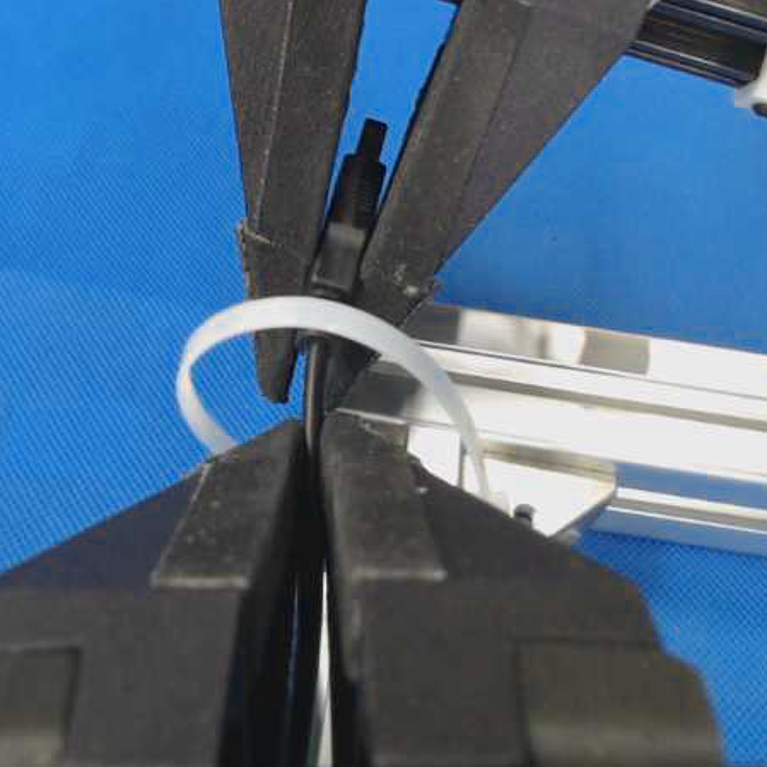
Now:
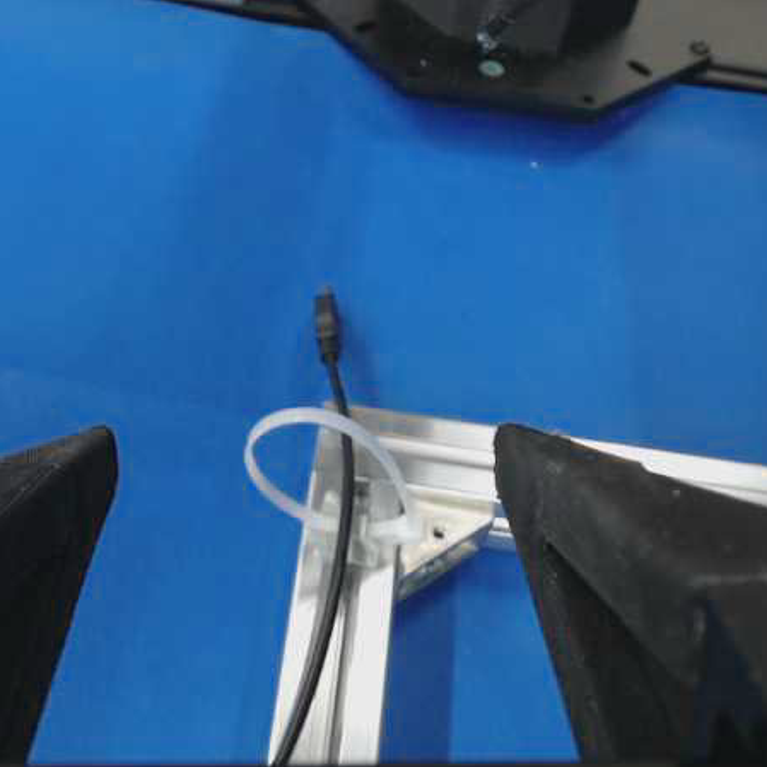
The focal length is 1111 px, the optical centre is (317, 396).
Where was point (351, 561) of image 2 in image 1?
hidden
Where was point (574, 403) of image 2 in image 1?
[724, 293]
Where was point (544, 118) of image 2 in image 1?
out of view
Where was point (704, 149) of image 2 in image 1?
out of view
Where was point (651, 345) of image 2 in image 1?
out of view
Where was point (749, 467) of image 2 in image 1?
out of view
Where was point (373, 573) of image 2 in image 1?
hidden
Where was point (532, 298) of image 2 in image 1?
[649, 130]
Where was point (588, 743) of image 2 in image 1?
on the gripper
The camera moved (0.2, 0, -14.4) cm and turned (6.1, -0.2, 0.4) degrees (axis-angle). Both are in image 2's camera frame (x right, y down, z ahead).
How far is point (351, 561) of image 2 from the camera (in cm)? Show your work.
Same point in image 1: hidden, so can't triangulate
Depth ≈ 31.8 cm
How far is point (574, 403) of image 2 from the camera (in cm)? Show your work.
Same point in image 1: (724, 293)
Lens distortion: small
With the camera's turn undone = (724, 293) rotated by (-6.1, 0.2, -0.4) degrees = (726, 409)
Parallax in x = 726 - 574 = 152 px
Pixels from centre = 726 - 317 = 409 px
Depth = (focal length × move right - pixels from centre × move ahead) / parallax = (1111 × 0.2 - 409 × (-14.4)) / 152 = (222.2 - (-5889.6)) / 152 = 6111.8 / 152 = 40.2 cm
